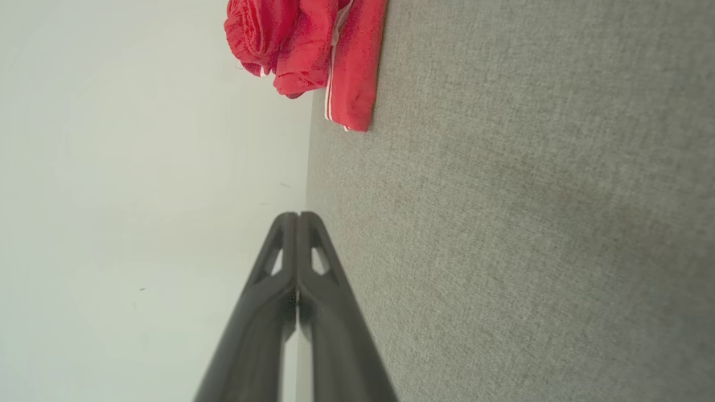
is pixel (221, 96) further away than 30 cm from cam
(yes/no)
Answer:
yes
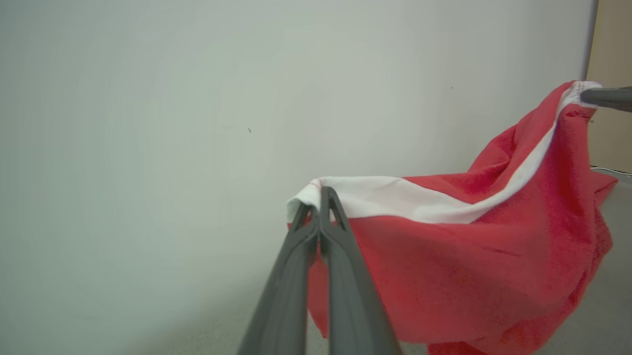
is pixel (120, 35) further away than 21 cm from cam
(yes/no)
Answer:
yes
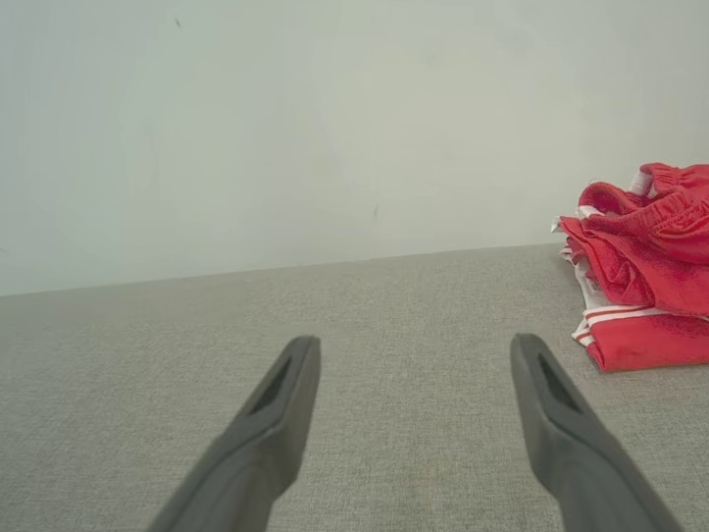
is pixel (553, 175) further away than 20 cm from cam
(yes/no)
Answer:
yes
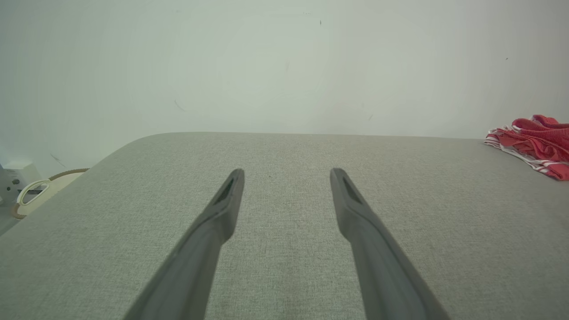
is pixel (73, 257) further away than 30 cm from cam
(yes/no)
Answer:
no
